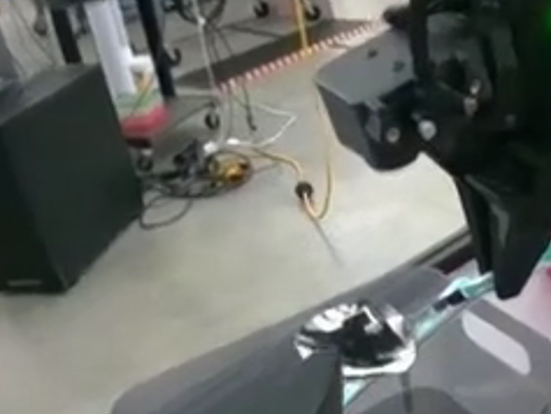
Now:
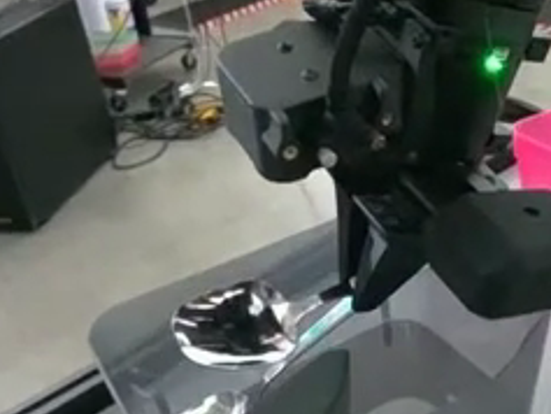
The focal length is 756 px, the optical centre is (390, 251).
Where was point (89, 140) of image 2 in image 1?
[116, 201]
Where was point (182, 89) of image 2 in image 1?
[206, 148]
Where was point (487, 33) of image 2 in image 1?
moved
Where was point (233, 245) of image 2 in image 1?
[261, 302]
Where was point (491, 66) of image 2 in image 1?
moved
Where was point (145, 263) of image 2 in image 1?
[172, 321]
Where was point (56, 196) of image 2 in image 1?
[85, 257]
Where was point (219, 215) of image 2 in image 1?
[244, 270]
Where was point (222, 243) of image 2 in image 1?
[247, 298]
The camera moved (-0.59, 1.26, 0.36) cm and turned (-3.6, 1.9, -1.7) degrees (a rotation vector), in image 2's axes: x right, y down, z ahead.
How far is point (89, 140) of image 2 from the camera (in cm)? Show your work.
Same point in image 1: (116, 201)
Lens distortion: small
Corrected for the turn = (116, 201) rotated by (3.6, -1.9, 1.7) degrees = (88, 143)
Parallax in y = 143 - 140 = 3 px, too small to triangulate
Depth by eye ≈ 261.9 cm
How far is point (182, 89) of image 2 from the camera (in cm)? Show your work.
Same point in image 1: (206, 148)
Lens distortion: small
Corrected for the turn = (206, 148) rotated by (3.6, -1.9, 1.7) degrees = (181, 92)
Parallax in y = 92 - 89 = 3 px, too small to triangulate
Depth by eye ≈ 312.4 cm
